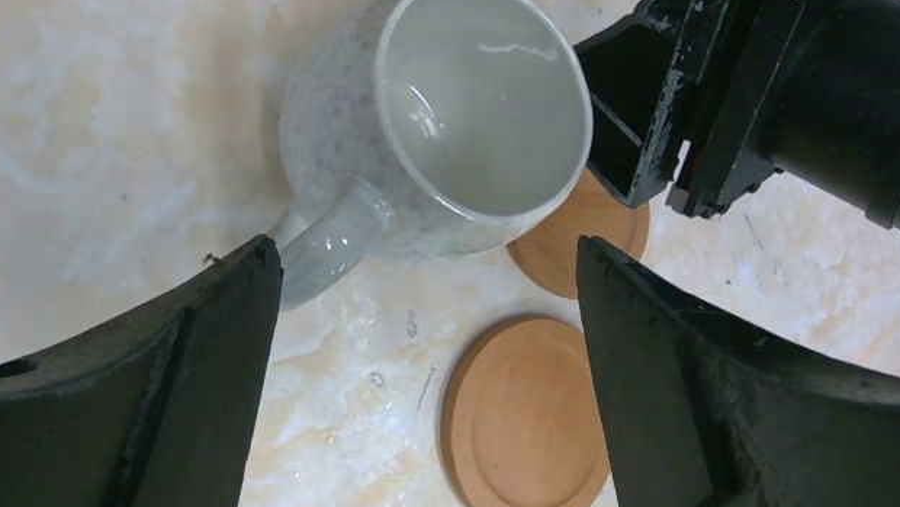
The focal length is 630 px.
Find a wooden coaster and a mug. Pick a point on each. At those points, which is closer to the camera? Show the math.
Wooden coaster: at (526, 459), depth ≈ 26.3 cm
Mug: at (388, 112), depth ≈ 16.9 cm
Compare the depths: 16.9 < 26.3
Closer to the camera: mug
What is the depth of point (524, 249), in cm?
28.3
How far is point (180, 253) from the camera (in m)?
0.22
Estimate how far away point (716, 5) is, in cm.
17.1
